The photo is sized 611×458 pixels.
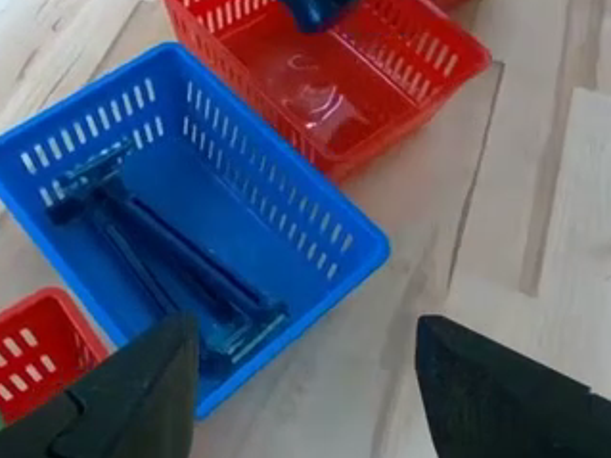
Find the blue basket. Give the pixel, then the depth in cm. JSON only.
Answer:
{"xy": [316, 225], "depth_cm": 29.6}

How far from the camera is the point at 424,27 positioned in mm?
347

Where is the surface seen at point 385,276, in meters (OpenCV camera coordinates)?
(0.041, 0.025, 0.328)

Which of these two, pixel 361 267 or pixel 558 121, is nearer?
pixel 361 267

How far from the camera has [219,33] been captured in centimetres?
39.6

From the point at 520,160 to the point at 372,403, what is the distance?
17.8 cm

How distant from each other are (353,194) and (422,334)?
0.809 ft

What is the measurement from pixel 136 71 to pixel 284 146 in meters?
0.08

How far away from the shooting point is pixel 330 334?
1.011 feet

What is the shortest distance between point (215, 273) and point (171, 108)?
0.10 meters

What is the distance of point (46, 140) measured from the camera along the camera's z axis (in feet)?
0.94

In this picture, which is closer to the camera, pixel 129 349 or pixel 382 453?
pixel 129 349

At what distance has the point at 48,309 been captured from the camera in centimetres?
24.0

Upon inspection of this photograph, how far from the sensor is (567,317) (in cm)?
33.1

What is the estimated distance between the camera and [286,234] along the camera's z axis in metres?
0.32

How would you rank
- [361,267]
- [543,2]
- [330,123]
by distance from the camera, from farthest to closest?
[543,2] > [330,123] > [361,267]

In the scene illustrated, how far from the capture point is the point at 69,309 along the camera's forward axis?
0.775 feet

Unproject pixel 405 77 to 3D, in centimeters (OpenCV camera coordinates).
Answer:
(5.8, -9.0, 37.3)
